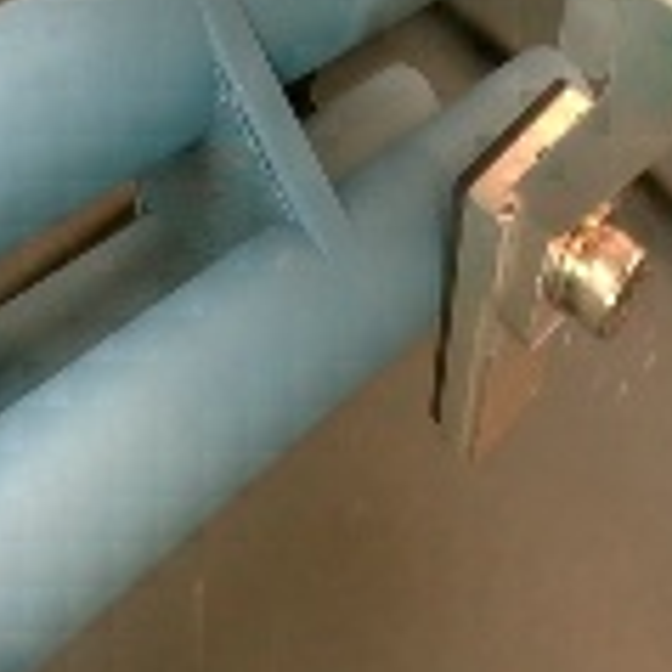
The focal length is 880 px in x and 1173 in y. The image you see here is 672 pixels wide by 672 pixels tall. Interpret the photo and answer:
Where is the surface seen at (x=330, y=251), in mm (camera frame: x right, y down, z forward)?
(-1, -7, 106)

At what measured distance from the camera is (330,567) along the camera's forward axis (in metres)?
0.221

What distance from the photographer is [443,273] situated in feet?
0.382

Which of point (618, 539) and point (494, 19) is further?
point (494, 19)

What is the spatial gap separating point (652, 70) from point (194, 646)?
0.149 metres

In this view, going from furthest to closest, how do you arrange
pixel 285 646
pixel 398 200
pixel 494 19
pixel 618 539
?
pixel 494 19
pixel 618 539
pixel 285 646
pixel 398 200

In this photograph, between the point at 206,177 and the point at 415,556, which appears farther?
the point at 415,556

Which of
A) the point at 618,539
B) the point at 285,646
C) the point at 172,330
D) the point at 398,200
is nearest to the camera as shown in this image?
the point at 172,330

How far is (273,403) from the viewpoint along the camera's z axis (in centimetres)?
9.6

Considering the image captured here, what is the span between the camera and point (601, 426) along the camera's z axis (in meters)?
0.247

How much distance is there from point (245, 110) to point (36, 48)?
24 mm

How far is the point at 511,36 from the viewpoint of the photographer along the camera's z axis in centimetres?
31.1

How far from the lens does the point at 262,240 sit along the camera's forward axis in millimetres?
106

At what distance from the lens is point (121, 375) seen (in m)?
0.089

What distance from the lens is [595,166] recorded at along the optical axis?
0.357 ft

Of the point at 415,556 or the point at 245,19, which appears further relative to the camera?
the point at 415,556

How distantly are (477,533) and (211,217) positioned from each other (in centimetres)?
13.1

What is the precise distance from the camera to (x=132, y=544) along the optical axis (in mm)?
86

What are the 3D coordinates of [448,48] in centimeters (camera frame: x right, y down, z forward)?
(4.0, -7.6, 32.3)

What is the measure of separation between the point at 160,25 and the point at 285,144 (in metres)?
0.018

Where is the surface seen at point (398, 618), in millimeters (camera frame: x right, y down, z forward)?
(15, 53, 215)

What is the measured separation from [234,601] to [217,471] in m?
0.129

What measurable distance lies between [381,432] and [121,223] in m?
0.094
